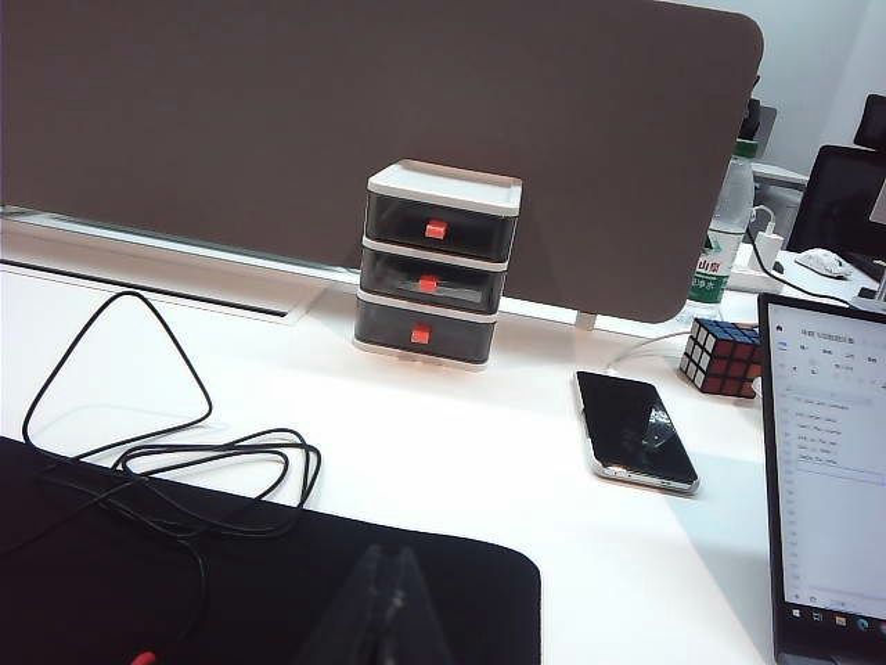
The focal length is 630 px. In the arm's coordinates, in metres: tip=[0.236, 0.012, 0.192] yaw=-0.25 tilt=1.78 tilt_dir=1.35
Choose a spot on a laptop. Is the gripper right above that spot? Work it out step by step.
Laptop: at (823, 349)
Spot straight below the gripper: below the picture
Offset right in the picture ≈ 0.235 m
Offset up in the picture ≈ 0.279 m
Picture right, in the arm's axes = (cos(yaw), sin(yaw)) = (cos(-0.25), sin(-0.25)) = (0.969, -0.247)
Picture up, in the arm's axes = (-sin(yaw), cos(yaw)) = (0.247, 0.969)
Move = offset right × picture right + offset up × picture up = 0.235 × (0.969, -0.247) + 0.279 × (0.247, 0.969) = (0.297, 0.212) m
Goal = tip + move = (0.236, 0.012) + (0.297, 0.212) = (0.533, 0.224) m
Distance to move = √(0.297² + 0.212²) = 0.365 m
Lined up (within 0.02 m)? 0.365 ≥ 0.02, so no
